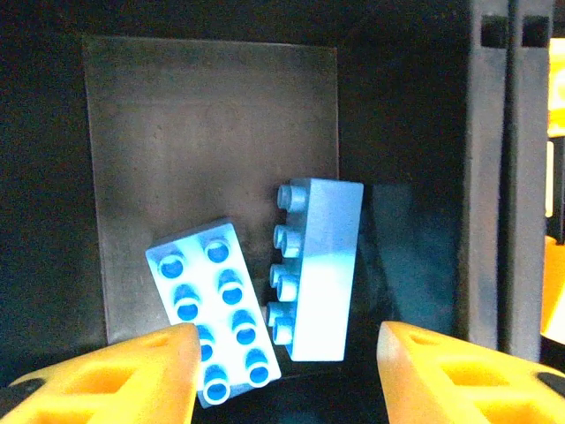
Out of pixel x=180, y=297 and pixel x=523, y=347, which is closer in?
pixel x=523, y=347
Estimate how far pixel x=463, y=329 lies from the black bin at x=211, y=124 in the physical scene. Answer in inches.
4.3 inches
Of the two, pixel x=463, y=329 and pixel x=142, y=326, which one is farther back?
pixel x=142, y=326
